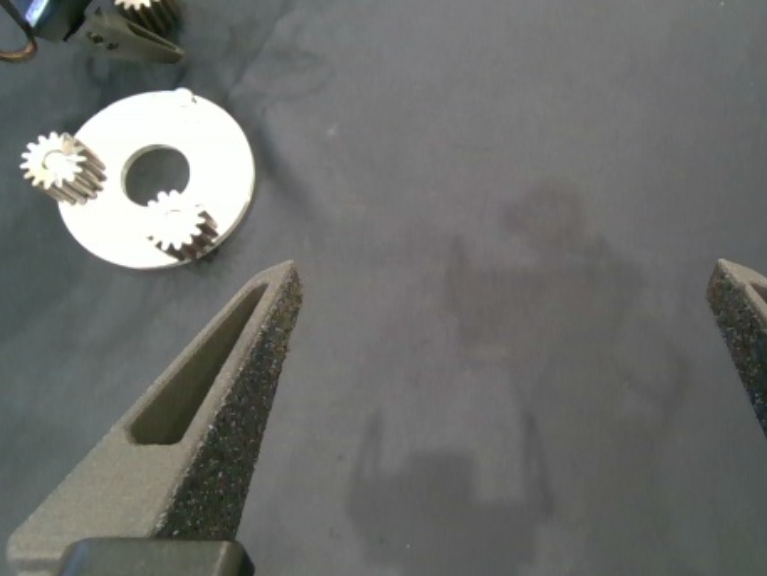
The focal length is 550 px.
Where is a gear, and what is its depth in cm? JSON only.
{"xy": [64, 167], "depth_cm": 36.2}
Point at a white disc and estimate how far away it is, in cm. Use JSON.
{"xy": [172, 118], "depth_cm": 39.7}
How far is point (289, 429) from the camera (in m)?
0.360
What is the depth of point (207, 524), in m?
0.078
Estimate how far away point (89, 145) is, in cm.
38.9
